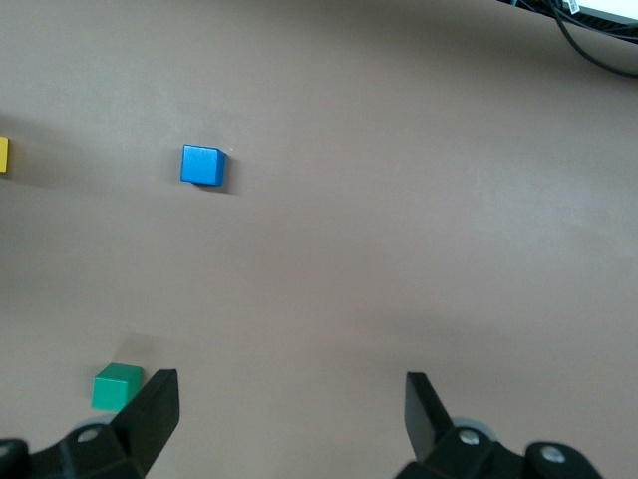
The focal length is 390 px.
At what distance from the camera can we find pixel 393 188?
592mm

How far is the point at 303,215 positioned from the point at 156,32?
33.8 cm

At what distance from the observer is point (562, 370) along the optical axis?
638mm

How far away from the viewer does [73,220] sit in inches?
22.56

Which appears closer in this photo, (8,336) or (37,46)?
(37,46)

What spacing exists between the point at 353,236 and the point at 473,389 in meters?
0.326

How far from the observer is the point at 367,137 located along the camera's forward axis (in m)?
0.582

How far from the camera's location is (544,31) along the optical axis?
57.7 centimetres

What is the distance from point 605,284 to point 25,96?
3.078ft

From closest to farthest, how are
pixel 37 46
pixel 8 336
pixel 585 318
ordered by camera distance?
pixel 37 46
pixel 8 336
pixel 585 318

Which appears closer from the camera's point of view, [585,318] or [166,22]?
[166,22]

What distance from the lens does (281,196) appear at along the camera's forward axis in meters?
0.585

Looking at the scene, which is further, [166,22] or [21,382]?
[21,382]

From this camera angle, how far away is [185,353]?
0.604 m

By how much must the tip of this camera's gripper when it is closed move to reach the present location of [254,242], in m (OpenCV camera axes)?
(-0.091, -0.057, 0.427)

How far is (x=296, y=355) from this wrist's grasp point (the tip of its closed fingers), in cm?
46.7

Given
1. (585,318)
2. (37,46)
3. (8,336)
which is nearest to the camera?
(37,46)

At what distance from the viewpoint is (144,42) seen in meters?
0.551

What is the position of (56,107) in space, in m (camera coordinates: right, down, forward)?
(-0.385, -0.194, 0.555)

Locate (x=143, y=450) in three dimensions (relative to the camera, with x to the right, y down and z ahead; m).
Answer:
(-0.057, 0.066, 0.121)

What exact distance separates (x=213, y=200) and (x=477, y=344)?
477 millimetres

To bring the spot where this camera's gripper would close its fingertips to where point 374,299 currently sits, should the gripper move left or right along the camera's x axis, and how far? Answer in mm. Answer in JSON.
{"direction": "right", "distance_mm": 94}

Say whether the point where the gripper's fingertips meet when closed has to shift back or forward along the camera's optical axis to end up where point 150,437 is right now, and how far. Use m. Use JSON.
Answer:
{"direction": "back", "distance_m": 0.039}

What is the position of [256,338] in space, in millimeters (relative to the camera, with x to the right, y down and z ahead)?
(-102, 154, 607)

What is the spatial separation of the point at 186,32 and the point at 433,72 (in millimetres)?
366

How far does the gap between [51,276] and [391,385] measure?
55.6 cm

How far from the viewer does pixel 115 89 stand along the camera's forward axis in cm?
55.6
